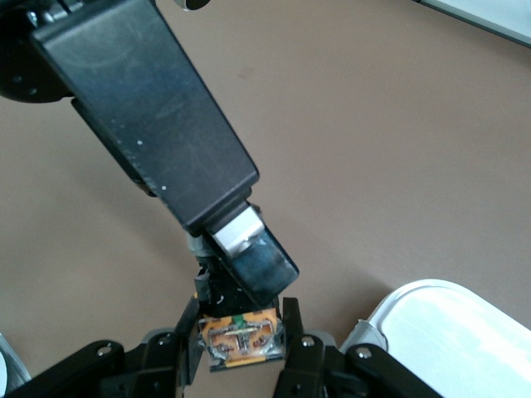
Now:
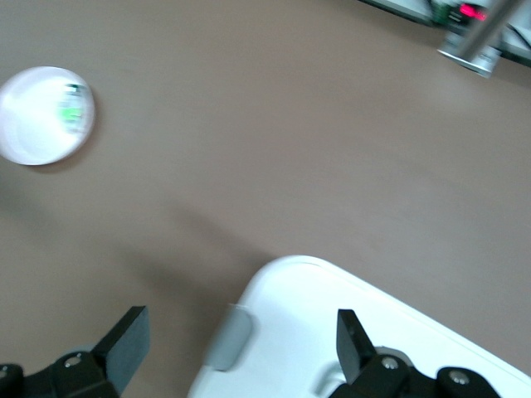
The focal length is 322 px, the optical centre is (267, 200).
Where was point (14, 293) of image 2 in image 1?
[107, 273]
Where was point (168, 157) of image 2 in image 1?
[274, 164]
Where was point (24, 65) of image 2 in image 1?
hidden
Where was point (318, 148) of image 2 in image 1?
[433, 174]
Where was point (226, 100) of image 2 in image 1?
[339, 116]
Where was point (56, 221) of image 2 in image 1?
[155, 210]
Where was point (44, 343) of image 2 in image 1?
[128, 328]
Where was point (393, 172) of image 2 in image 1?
[518, 209]
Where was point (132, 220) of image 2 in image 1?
hidden
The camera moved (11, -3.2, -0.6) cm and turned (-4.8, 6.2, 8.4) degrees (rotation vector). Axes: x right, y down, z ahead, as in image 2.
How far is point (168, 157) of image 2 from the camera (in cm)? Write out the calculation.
Match in image 1: (274, 164)
Lens distortion: small
Corrected for the turn = (274, 164) rotated by (4.8, -6.2, -8.4) degrees = (232, 138)
Shift in x = 232 − 168 = 64 px
Pixels from centre = 232 − 267 = -35 px
Depth = (focal length × move right − pixels from centre × move ahead) ÷ shift = (322 × 11 − (-35) × (-0.6)) ÷ 64 = (3542 − 21) ÷ 64 = 3521 ÷ 64 = 55.0 cm
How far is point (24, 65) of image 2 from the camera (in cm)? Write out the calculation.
Match in image 1: hidden, so can't triangulate
Depth ≈ 62.1 cm
